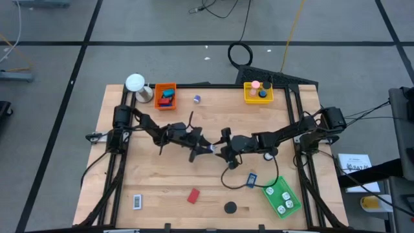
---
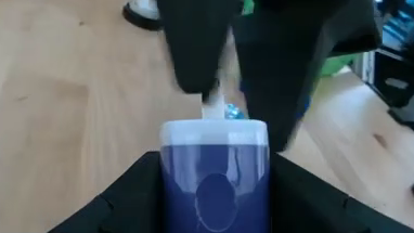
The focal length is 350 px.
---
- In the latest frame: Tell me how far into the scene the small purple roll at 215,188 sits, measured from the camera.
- 86 millimetres
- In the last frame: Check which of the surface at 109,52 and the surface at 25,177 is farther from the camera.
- The surface at 109,52
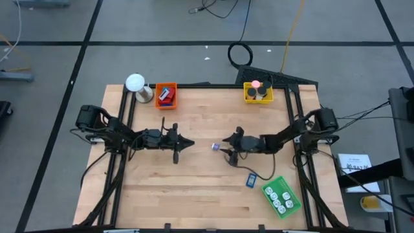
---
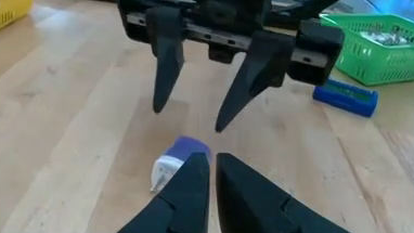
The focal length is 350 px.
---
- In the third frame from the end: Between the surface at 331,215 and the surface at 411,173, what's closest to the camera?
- The surface at 331,215
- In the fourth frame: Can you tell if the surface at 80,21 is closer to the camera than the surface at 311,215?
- Nope
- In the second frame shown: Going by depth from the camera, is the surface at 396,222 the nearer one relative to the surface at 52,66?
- Yep
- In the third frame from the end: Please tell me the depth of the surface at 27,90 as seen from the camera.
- 198 millimetres
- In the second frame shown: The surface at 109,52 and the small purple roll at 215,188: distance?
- 215 millimetres
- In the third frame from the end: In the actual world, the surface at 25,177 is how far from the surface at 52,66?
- 98 millimetres
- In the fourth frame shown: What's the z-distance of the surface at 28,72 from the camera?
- 342 millimetres
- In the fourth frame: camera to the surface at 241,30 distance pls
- 280 millimetres
